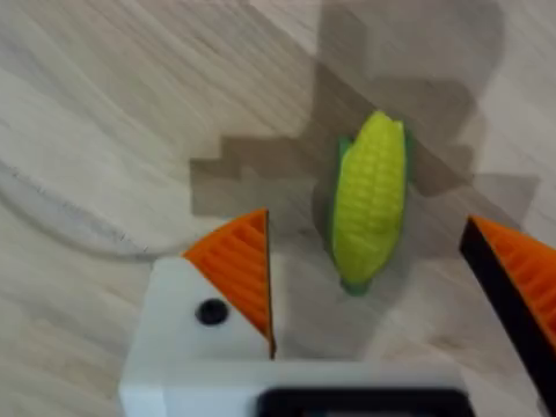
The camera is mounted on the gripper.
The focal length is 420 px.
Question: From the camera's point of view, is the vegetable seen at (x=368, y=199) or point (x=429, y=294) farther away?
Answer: point (x=429, y=294)

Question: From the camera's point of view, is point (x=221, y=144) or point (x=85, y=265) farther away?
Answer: point (x=85, y=265)

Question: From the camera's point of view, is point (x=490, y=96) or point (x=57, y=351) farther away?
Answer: point (x=57, y=351)

